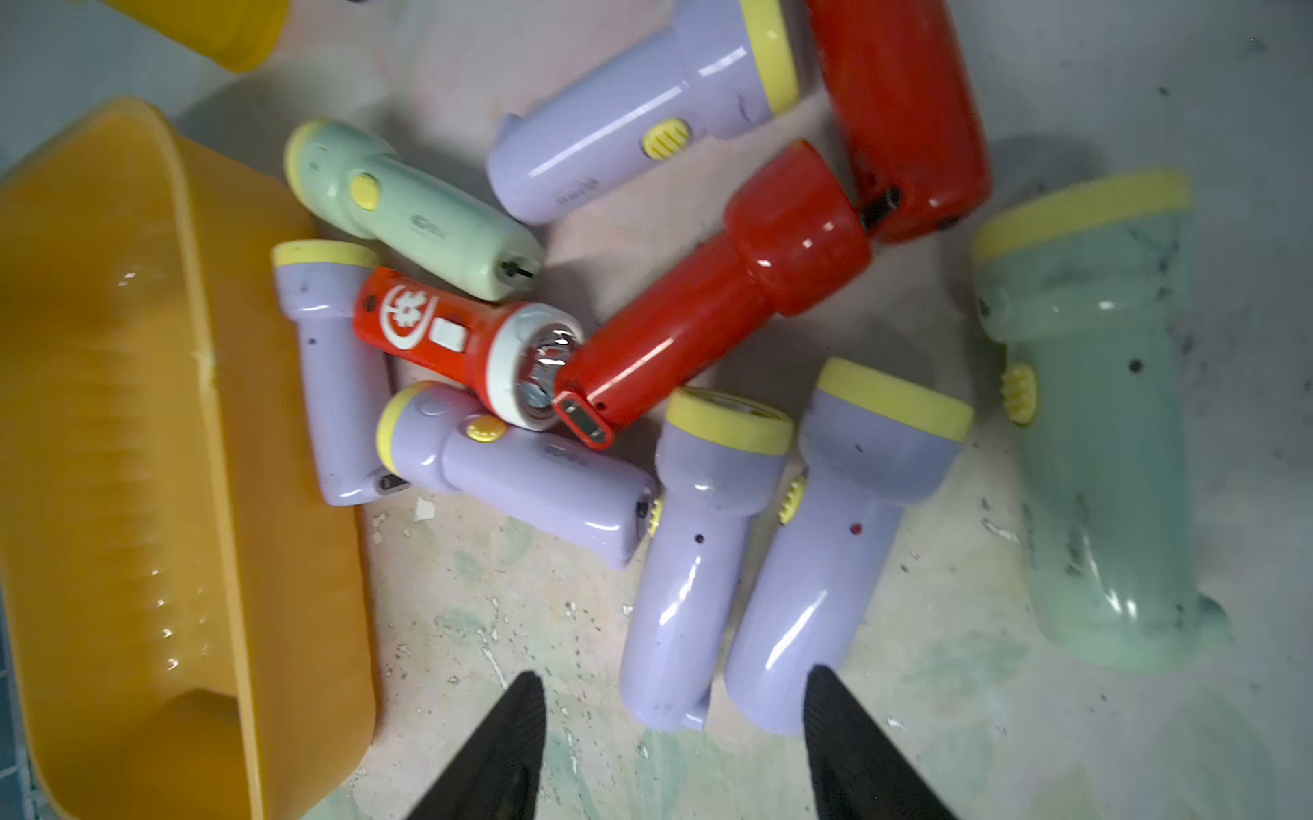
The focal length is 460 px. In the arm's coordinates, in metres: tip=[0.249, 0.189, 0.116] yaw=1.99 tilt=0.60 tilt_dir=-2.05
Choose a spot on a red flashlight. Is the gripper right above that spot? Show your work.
Red flashlight: pixel (790, 249)
Spot straight below the gripper: (748, 575)
Gap right in the picture ~ 0.016 m
Gap up in the picture ~ 0.101 m
Picture right, in the arm's axes = (cos(yaw), sin(yaw)) = (cos(1.99), sin(1.99)) = (-0.407, 0.913)
Picture up, in the arm's axes = (-sin(yaw), cos(yaw)) = (-0.913, -0.407)
Move = gap right * picture right + gap up * picture up = 0.016 * (-0.407, 0.913) + 0.101 * (-0.913, -0.407) = (-0.099, -0.026) m
New position = tip + move = (0.249, 0.189) + (-0.099, -0.026) = (0.150, 0.163) m
Length of the move = sqrt((-0.099)**2 + (-0.026)**2) = 0.102 m
Lined up (within 0.02 m)? 0.102 >= 0.02, so no
